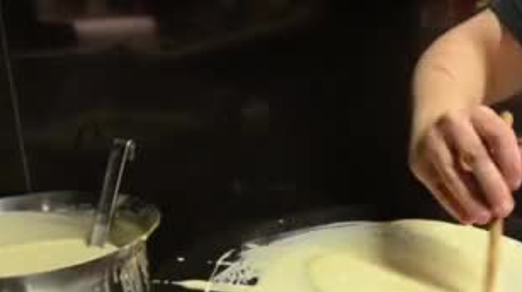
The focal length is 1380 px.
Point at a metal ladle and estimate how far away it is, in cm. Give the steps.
Location: (111, 189)
Edge pixels: (96, 247), (124, 140)
Apparent size = √((124 - 96)² + (247 - 140)²) = 111 px
Physical size ≈ 11.6 cm
Depth = focal length × physical size / apparent size = 1380 × 11.6 / 111 = 144.2 cm
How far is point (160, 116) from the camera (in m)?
1.664
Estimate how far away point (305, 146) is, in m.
1.790
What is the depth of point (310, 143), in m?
1.792
